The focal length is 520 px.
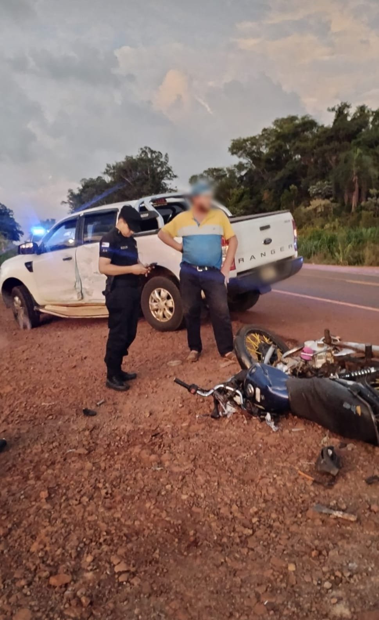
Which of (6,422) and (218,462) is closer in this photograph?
(218,462)

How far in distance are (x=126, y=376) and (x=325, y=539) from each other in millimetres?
2928

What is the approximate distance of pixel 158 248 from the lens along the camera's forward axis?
264 inches

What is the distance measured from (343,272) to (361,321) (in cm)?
670

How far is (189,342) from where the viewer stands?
5.71 meters

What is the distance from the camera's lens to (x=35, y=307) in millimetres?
8352

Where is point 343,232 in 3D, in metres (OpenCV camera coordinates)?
(5.94, -2.97, 20.14)

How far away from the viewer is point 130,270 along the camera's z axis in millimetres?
4703

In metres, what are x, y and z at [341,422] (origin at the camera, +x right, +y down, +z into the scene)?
(0.95, 0.70, 3.28)

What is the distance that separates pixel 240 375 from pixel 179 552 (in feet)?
5.45

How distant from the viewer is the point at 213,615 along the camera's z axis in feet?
7.01

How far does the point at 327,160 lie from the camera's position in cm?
3562

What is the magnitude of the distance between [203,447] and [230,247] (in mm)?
2434

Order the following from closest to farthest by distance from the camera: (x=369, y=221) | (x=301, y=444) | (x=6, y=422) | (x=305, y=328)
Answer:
(x=301, y=444) < (x=6, y=422) < (x=305, y=328) < (x=369, y=221)

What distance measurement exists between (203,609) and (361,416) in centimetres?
150

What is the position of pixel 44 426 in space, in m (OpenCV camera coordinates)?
(-1.18, 0.94, 4.24)

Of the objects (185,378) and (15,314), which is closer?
(185,378)

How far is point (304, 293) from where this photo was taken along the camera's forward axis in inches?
393

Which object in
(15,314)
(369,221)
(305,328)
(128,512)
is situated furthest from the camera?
(369,221)

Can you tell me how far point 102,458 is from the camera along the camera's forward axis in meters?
3.58

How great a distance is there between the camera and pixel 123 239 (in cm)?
482

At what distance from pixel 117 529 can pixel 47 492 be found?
0.62 meters

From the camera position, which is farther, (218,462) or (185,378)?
(185,378)
